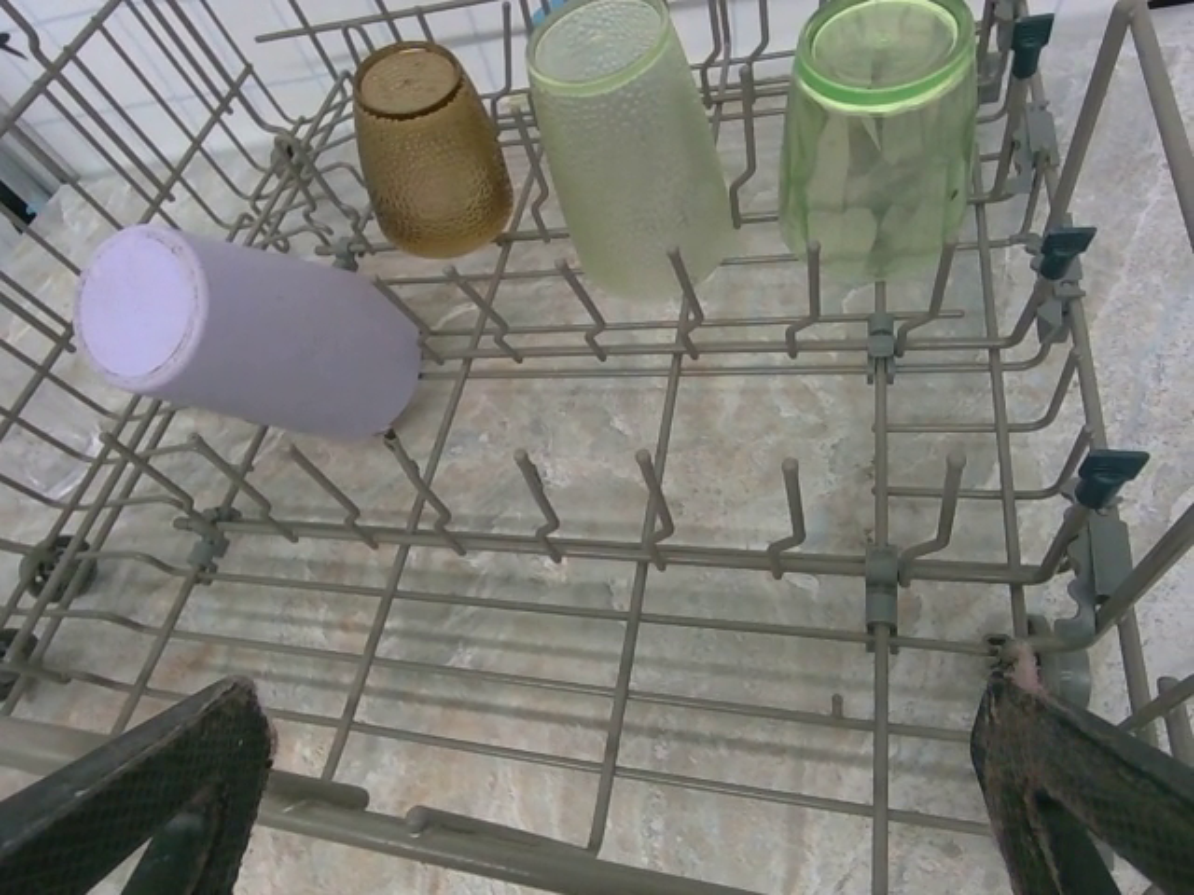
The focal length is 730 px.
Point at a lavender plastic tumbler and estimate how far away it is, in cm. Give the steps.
Location: (258, 336)
Endpoints: (77, 295), (417, 371)
Size in pixels = √((417 - 77)² + (371 - 295)²) = 348 px
Actual size ≈ 14.3 cm
Depth = focal length · actual size / size in pixels = 730 · 14.3 / 348 = 30.0 cm
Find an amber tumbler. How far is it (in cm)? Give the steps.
Location: (433, 166)
Endpoints: (362, 167), (496, 131)
Size in pixels = √((496 - 362)² + (167 - 131)²) = 139 px
Actual size ≈ 6.5 cm
Depth = focal length · actual size / size in pixels = 730 · 6.5 / 139 = 34.1 cm
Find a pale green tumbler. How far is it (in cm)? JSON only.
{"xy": [620, 112], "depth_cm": 27.0}
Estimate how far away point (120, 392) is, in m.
0.48
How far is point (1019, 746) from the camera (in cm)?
8.4
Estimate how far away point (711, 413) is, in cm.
35.8
